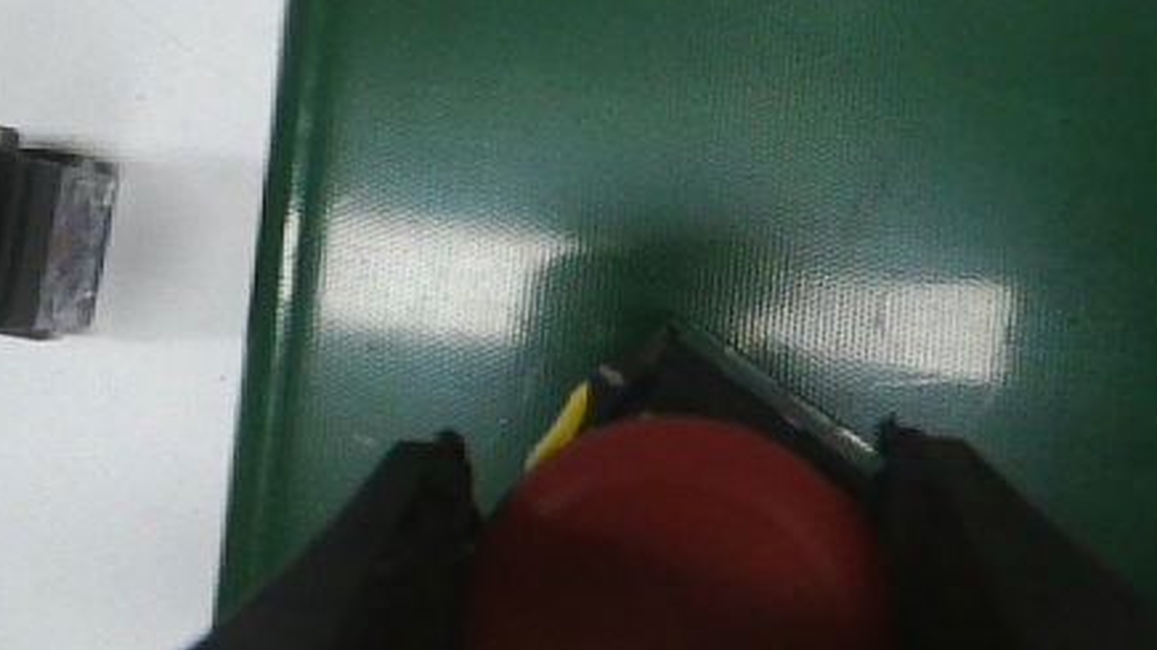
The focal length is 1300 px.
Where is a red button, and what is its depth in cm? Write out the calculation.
Location: (680, 619)
Edge pixels: (468, 644), (890, 644)
Apparent size = 890 - 468 = 422 px
Real size: about 3.7 cm
Distance = focal length * real size / apparent size = 1300 * 3.7 / 422 = 11.4 cm
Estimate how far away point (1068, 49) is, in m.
0.206
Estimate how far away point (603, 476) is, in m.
0.117
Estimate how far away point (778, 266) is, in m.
0.205
